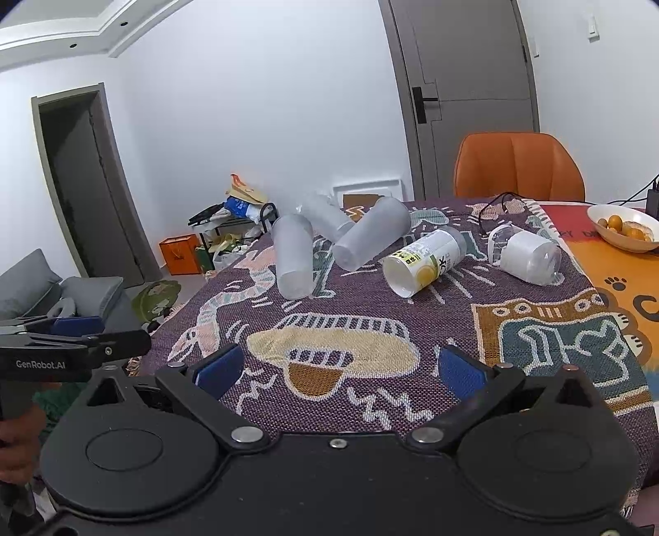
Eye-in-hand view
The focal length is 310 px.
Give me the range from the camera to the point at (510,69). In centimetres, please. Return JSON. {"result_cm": 131.8}
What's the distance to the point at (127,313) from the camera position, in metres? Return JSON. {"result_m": 1.406}
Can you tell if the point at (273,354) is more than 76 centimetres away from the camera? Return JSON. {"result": false}
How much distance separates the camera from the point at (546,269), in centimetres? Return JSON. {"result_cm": 34.4}
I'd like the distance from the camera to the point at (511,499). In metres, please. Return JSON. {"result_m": 0.034}
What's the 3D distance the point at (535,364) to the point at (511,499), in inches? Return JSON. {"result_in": 11.2}
